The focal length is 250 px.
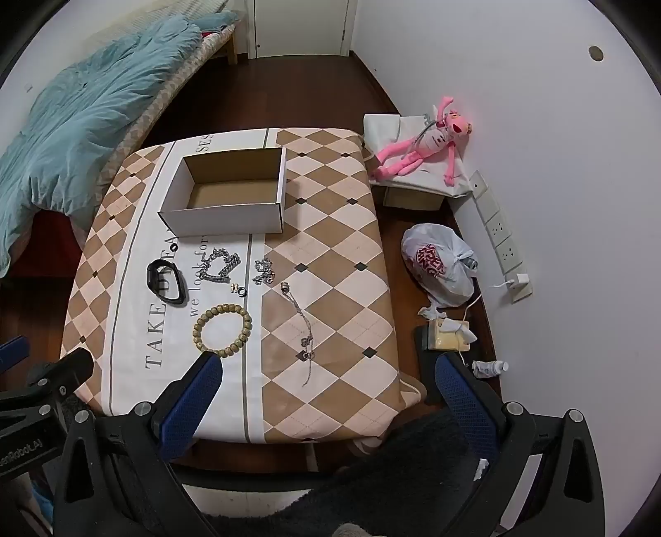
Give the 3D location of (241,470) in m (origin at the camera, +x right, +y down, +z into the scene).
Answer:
(-0.259, 0.563, 0.568)

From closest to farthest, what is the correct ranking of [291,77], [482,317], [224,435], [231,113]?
[224,435] → [482,317] → [231,113] → [291,77]

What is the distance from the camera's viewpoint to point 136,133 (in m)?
0.505

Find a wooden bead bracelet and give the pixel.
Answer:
(222, 327)

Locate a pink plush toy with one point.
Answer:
(421, 149)

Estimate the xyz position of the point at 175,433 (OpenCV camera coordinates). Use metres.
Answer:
(-0.050, 0.050, 0.061)

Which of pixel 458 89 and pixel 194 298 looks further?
pixel 458 89

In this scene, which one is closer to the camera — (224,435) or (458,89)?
(224,435)

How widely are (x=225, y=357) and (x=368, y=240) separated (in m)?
0.259

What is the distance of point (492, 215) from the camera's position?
0.662 meters

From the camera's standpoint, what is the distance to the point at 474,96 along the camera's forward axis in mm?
576

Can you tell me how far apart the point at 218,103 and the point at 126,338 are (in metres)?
1.581

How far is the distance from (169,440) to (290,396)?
246mm

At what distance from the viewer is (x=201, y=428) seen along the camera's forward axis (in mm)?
256

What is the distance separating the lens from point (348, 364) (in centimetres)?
30.6

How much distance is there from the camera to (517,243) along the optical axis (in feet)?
1.872

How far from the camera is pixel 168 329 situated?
299mm

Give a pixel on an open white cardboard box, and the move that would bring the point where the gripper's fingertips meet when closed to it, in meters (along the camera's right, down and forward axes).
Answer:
(223, 215), offset (-0.143, -0.125, 0.187)

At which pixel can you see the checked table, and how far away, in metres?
(330, 231), 0.378 metres

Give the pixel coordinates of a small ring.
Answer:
(241,291)

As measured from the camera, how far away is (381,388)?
0.297 m

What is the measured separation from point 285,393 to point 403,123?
1.051 meters

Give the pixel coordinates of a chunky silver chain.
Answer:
(218,264)
